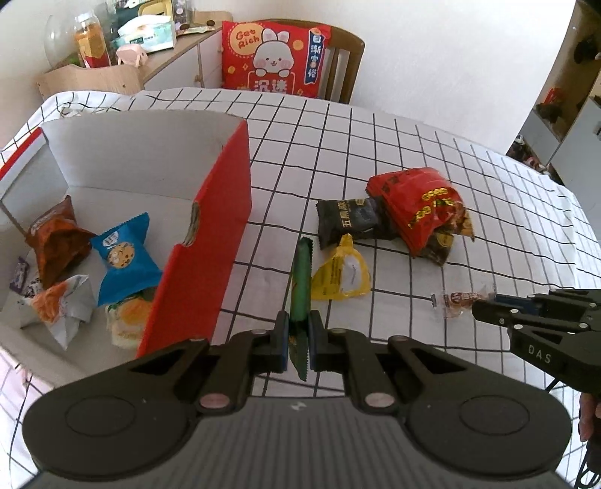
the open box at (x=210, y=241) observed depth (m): 0.179
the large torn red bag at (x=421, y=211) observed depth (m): 0.239
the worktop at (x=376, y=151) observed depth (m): 0.362
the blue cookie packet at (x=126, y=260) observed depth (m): 0.200
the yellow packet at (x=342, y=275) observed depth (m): 0.212
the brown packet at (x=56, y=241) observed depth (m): 0.195
